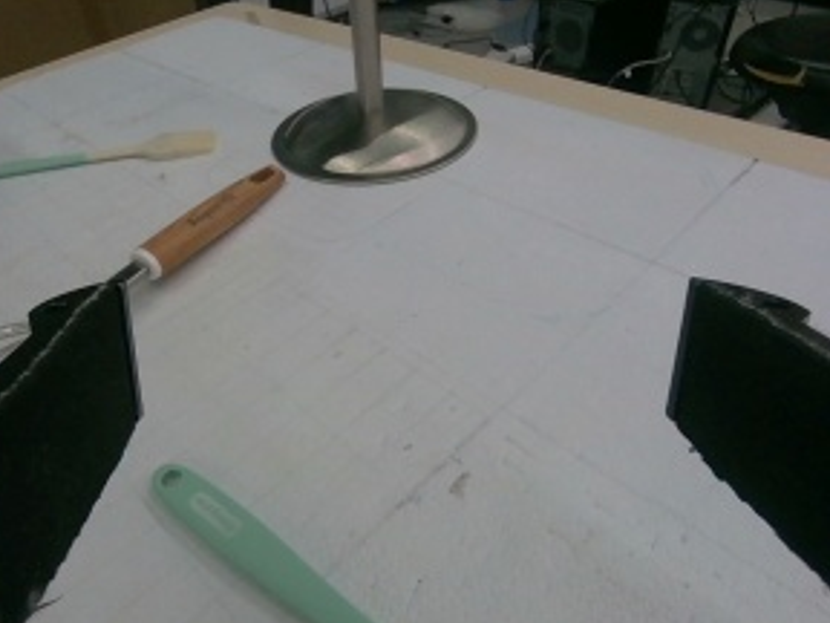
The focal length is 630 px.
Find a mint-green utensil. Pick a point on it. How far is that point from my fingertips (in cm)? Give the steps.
Where the fingertips would meet: at (387, 321), depth ≈ 11.2 cm
Mint-green utensil: at (231, 532), depth ≈ 21.1 cm
Ahead = object depth − fingertip depth = 21.1 − 11.2 = 9.9 cm
Right of the fingertips ≈ -4.5 cm
Down from the fingertips ≈ 7.7 cm
Total distance = √(ahead² + right² + down²) = √(9.9² + (-4.5)² + 7.7²) = 13.3 cm
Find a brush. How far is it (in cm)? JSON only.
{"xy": [177, 145], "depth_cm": 46.1}
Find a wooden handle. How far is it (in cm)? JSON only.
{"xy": [223, 209], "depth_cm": 36.1}
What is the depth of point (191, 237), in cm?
34.1
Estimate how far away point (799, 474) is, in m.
0.072
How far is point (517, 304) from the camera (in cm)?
29.3
